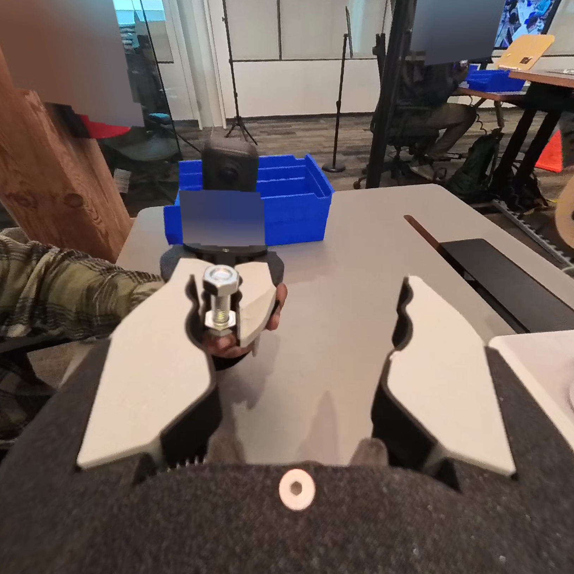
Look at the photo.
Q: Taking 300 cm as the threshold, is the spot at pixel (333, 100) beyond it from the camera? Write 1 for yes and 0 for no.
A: 1
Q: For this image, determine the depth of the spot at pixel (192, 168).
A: Approximately 62.8 cm.
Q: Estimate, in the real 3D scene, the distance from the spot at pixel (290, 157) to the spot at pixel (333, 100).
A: 484.8 cm
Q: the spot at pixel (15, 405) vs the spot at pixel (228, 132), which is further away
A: The spot at pixel (228, 132) is the more distant one.
